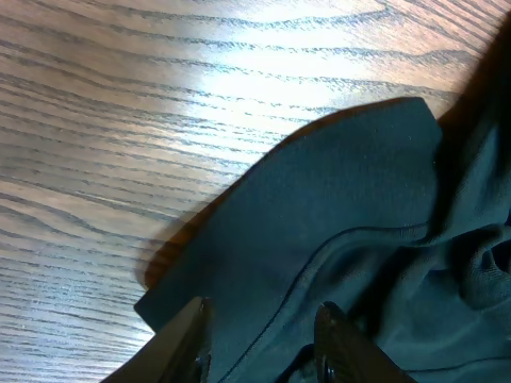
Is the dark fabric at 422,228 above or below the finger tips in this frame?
The dark fabric at 422,228 appears above the finger tips in the frame.

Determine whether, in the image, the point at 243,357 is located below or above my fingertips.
The point at 243,357 appears below the fingertips in the image.

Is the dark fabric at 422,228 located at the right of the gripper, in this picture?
Yes.

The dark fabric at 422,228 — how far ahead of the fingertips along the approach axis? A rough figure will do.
8 cm or so.

